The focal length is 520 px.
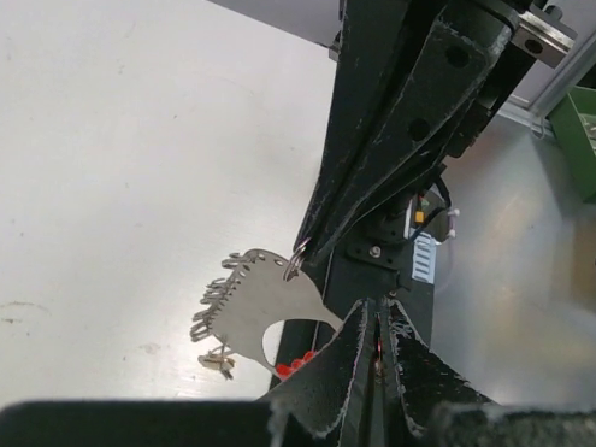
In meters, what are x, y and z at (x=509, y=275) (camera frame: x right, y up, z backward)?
(0.280, -0.068, -0.655)

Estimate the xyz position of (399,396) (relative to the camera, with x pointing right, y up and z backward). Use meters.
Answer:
(0.015, -0.027, -0.078)

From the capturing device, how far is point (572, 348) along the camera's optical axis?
2.025ft

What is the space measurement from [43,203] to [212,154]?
0.588 feet

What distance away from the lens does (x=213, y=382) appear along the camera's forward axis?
0.502 metres

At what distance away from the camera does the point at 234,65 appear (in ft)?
2.377

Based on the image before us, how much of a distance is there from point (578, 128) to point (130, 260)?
0.678 metres

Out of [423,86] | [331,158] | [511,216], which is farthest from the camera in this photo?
[511,216]

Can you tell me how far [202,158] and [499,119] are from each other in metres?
0.478

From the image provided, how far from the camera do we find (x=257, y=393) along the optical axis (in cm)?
50.5

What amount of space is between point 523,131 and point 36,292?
70.4 centimetres

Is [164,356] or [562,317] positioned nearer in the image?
[164,356]

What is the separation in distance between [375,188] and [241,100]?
1.686 feet

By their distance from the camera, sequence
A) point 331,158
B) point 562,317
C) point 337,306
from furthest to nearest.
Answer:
point 562,317
point 337,306
point 331,158

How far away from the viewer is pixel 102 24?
2.318 feet

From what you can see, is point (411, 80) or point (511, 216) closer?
point (411, 80)

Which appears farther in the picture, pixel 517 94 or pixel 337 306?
pixel 517 94

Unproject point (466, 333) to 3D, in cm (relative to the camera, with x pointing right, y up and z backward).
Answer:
(20.1, -13.1, -59.5)

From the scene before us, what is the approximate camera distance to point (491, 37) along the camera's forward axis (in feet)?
0.509

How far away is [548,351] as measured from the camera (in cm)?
60.7

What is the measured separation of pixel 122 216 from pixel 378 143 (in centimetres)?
43.1

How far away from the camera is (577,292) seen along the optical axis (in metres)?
0.668

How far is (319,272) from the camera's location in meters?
0.590
